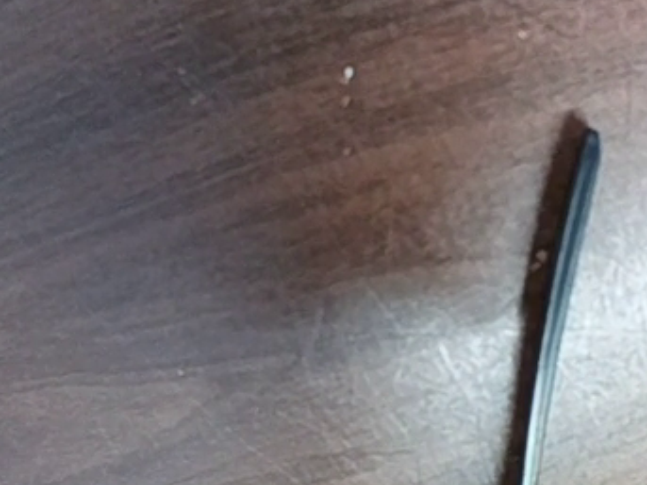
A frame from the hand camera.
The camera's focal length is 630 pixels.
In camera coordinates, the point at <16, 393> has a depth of 5.7 inches.
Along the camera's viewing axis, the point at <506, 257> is 4.6 inches out.
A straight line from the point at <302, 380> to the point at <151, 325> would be 1.3 inches long.
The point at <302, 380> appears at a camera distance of 5.2 inches.
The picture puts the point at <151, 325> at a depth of 5.1 inches.
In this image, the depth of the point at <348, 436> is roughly 5.3 inches.
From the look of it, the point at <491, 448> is 5.2 inches from the camera.
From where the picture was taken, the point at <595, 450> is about 5.1 inches away.
